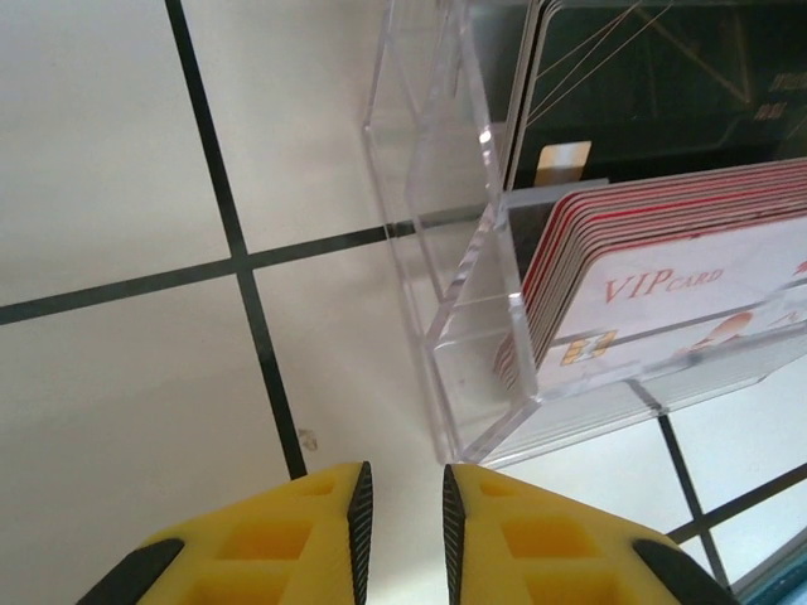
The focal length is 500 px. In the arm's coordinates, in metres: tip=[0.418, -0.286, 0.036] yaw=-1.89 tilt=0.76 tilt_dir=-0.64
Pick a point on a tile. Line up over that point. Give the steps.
Tile: pixel (286, 63)
Going straight down, the gripper lands at: (377, 476)
Error right in the picture ~ -0.028 m
Error up in the picture ~ 0.107 m
Picture right, in the arm's axes = (cos(yaw), sin(yaw)) = (cos(-1.89), sin(-1.89)) = (-0.314, -0.949)
Picture up, in the arm's axes = (-sin(yaw), cos(yaw)) = (0.949, -0.314)
Move = error right * picture right + error up * picture up = -0.028 * (-0.314, -0.949) + 0.107 * (0.949, -0.314) = (0.110, -0.007) m
Target = tip + move = (0.418, -0.286) + (0.110, -0.007) = (0.528, -0.293) m
Distance to move = sqrt(0.110**2 + (-0.007)**2) = 0.110 m
Already lined up (within 0.02 m)? 0.110 >= 0.02, so no
